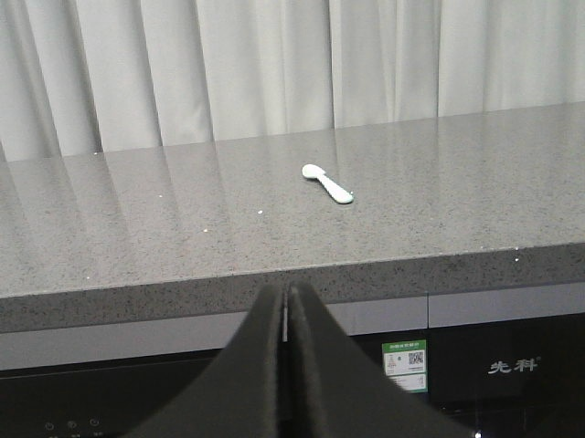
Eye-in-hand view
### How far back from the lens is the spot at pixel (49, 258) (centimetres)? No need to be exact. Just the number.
51

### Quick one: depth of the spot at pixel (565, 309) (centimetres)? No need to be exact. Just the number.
45

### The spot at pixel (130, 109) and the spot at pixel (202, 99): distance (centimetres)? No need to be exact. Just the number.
16

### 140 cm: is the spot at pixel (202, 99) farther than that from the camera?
no

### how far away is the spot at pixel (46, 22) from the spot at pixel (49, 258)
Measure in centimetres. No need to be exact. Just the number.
69

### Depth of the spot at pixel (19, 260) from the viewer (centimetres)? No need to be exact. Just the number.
51

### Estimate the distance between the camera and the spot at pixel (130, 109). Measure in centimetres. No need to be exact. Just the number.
101

